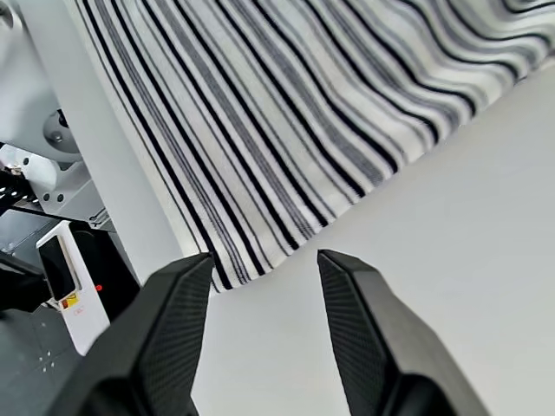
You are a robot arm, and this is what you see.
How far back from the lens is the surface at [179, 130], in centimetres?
Roughly 16.8 centimetres
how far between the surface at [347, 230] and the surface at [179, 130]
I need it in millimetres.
Roughly 121 millimetres
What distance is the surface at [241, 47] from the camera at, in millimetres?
Roughly 160 millimetres
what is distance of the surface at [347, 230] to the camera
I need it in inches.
Roughly 5.5 inches
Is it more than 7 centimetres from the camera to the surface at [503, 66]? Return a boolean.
True
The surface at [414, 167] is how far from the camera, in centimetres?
Roughly 13.4 centimetres
